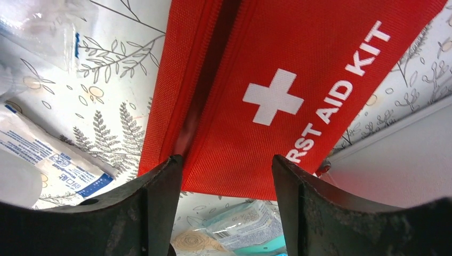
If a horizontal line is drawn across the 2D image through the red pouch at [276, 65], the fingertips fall below it.
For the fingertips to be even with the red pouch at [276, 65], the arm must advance 1.0 in.
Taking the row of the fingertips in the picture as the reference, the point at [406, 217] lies below it.
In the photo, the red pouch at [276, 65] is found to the right of the gripper.
